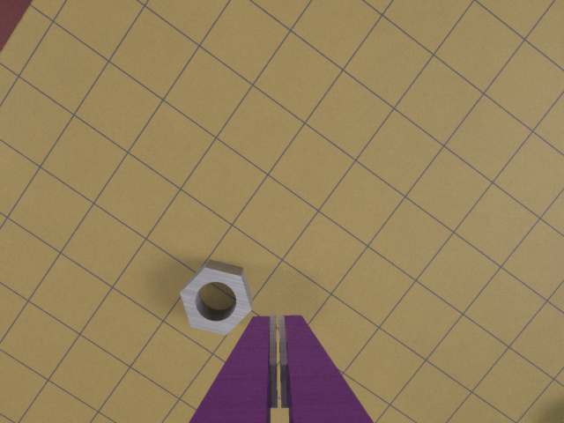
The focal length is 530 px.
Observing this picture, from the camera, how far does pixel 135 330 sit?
344 millimetres

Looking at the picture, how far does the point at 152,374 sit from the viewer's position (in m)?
0.35

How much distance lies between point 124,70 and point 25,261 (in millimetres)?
137

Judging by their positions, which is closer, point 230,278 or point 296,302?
point 230,278

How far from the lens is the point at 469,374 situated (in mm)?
351

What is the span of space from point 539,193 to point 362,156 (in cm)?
11.5

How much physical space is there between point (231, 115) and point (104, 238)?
11.2 centimetres

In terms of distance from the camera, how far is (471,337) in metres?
0.35

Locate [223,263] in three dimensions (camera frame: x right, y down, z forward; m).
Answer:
(-0.037, 0.033, 0.336)

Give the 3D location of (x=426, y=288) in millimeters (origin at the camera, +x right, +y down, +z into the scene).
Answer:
(94, 50, 341)

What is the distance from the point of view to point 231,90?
12.59 inches

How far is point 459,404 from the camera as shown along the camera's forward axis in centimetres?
35.4

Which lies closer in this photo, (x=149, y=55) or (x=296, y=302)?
(x=149, y=55)

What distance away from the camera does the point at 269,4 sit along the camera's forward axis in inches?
12.29

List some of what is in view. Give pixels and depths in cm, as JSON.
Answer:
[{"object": "nut", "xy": [211, 315], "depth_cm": 33.0}]

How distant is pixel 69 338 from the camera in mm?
344

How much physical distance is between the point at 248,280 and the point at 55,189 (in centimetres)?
13.3
